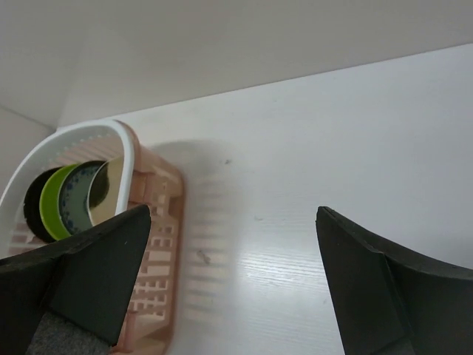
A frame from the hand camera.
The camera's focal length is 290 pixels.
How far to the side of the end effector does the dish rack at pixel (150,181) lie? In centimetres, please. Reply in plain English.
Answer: 12 cm to the left, approximately.
